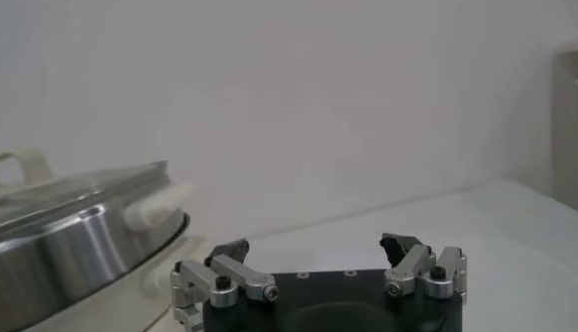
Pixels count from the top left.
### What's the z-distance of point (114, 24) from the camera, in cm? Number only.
61.6

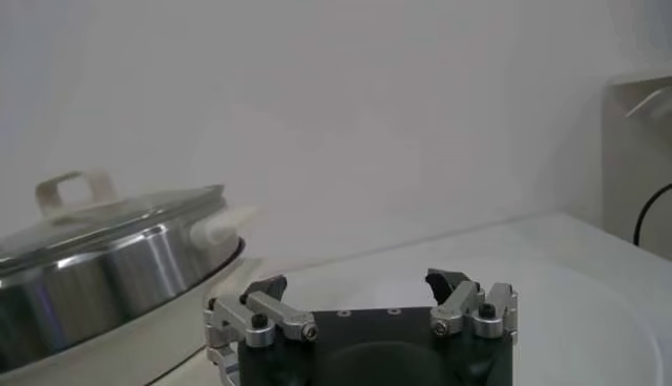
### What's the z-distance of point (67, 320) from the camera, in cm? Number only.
25.8

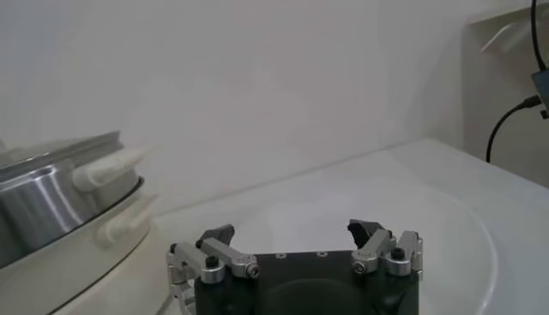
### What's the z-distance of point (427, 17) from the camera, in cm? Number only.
52.9

